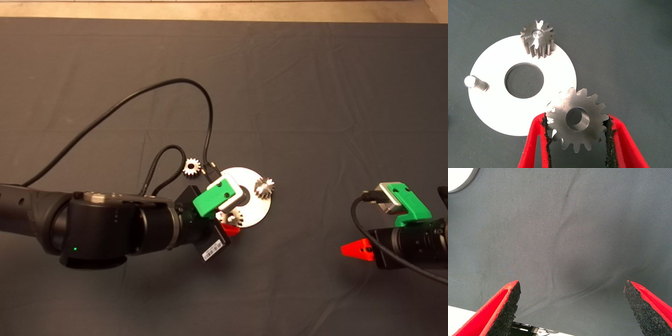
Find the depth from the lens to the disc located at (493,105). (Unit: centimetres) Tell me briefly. Approximately 16.3 centimetres.
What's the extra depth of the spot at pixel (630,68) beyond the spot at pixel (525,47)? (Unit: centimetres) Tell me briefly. Roughly 3.4 centimetres.
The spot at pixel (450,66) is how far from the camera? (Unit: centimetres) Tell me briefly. 17.7 centimetres from the camera.
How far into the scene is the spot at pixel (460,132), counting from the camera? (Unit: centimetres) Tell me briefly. Close to 15.5 centimetres.
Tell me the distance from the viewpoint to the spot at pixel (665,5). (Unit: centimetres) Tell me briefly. Estimated at 25.5 centimetres.
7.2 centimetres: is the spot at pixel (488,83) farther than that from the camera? yes
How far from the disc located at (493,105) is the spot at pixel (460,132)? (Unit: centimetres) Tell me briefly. It comes to 4.7 centimetres.
